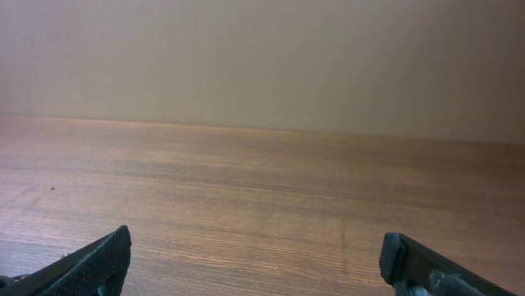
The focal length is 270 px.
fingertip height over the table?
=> 18.2 centimeters
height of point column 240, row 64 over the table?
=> 14.6 centimeters
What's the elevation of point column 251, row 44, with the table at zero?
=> 18.8 centimeters
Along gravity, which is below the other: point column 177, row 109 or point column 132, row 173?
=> point column 132, row 173
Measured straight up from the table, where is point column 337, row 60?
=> 16.0 centimeters
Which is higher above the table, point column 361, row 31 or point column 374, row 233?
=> point column 361, row 31
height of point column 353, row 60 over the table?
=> 16.2 centimeters
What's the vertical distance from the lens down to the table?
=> 25.8 centimeters
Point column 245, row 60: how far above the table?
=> 15.5 centimeters
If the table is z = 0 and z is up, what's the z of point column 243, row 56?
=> 16.3 centimeters
